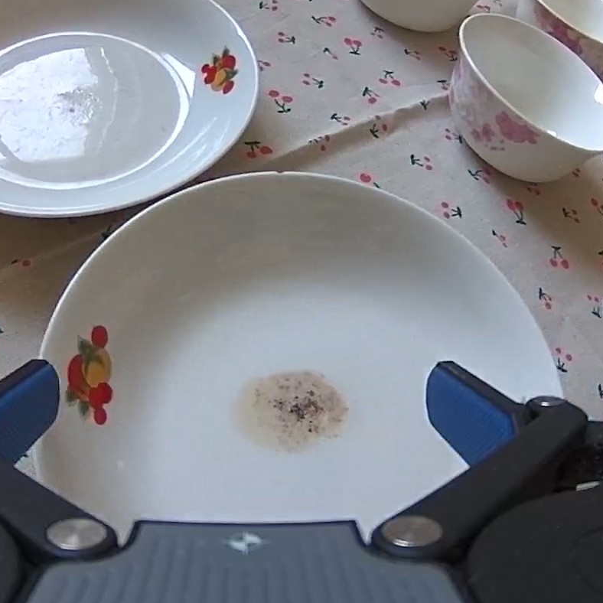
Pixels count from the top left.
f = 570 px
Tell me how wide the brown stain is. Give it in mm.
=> 29
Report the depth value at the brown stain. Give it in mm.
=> 193
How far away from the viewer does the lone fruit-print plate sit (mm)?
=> 275
